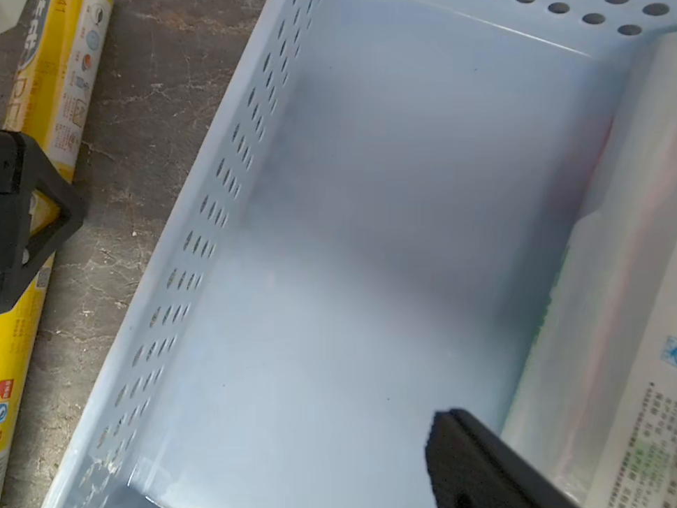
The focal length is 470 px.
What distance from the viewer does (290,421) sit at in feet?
0.792

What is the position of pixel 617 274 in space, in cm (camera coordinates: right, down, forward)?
(9.9, 0.5, 21.9)

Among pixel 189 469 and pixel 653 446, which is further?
pixel 189 469

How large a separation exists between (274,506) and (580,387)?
136mm

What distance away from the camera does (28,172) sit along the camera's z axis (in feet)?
0.487

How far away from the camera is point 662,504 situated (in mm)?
215

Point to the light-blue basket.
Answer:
(226, 185)

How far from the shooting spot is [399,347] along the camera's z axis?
0.822 feet

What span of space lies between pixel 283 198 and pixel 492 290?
0.348 ft

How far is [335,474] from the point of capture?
243 mm

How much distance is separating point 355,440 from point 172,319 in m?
0.105

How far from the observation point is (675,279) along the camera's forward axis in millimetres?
214

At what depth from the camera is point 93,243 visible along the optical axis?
23.6 centimetres

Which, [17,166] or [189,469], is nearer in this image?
[17,166]

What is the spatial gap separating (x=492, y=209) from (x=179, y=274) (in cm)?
15.9

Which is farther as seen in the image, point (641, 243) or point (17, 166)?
point (641, 243)

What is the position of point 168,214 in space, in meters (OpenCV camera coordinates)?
(-0.092, -0.019, 0.243)

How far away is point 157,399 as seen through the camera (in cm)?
22.8
